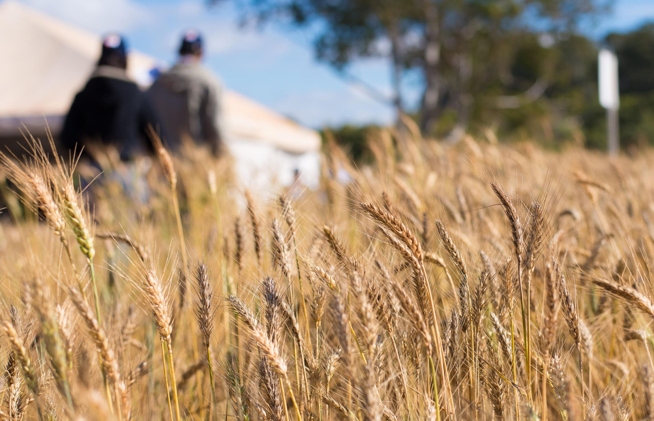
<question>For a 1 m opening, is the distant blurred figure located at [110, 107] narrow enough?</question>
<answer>yep</answer>
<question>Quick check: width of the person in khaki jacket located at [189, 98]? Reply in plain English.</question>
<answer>Roughly 0.53 m.</answer>
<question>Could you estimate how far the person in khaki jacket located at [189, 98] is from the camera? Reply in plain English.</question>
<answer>Somewhere near 4.46 m.</answer>
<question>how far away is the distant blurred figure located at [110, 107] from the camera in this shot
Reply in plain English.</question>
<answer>Roughly 3.85 m from the viewpoint.</answer>
